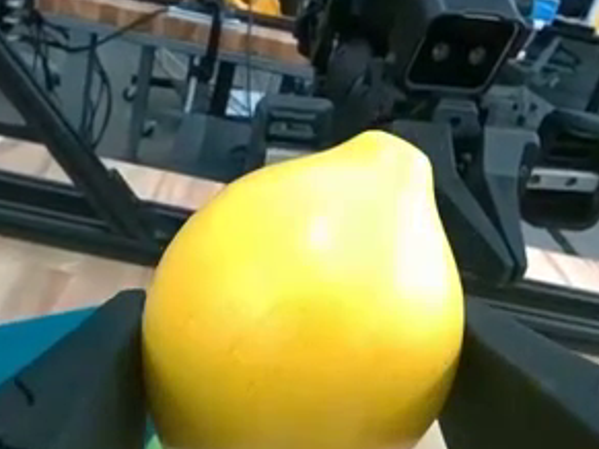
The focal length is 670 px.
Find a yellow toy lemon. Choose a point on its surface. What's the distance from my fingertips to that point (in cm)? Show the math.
Where the fingertips would meet: pixel (305, 318), depth ≈ 10.9 cm
Yellow toy lemon: pixel (307, 322), depth ≈ 8.0 cm
Ahead = object depth - fingertip depth = 8.0 - 10.9 = -2.9 cm
Right of the fingertips ≈ -0.3 cm
Down from the fingertips ≈ -0.4 cm
Total distance = sqrt(ahead^2 + right^2 + down^2) = sqrt((-2.9)^2 + (-0.3)^2 + (-0.4)^2) = 2.9 cm
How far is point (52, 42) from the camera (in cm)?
151.1
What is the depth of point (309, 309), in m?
0.080
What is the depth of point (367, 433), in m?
0.084
